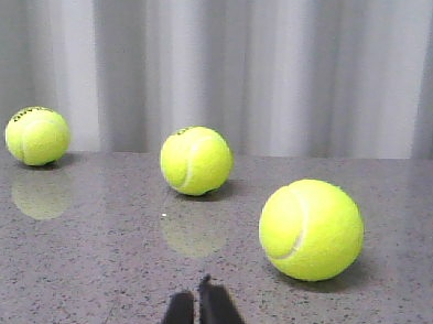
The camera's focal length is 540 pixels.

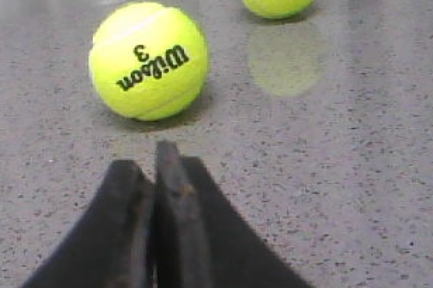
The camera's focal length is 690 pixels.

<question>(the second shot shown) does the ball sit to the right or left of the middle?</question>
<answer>left</answer>
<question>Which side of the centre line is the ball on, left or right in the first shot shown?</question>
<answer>right</answer>
